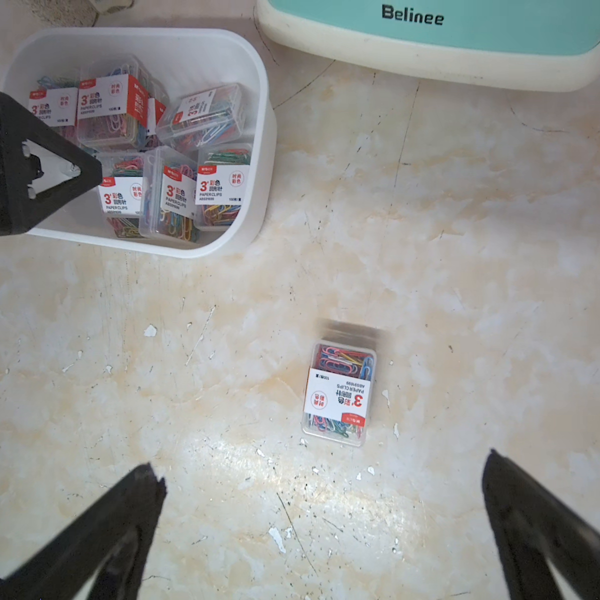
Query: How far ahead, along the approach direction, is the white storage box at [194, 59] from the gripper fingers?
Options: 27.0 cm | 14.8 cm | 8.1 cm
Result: 27.0 cm
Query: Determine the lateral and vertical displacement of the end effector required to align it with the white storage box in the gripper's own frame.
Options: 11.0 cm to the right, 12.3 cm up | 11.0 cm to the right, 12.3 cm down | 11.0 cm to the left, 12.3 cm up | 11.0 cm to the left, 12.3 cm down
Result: 11.0 cm to the left, 12.3 cm up
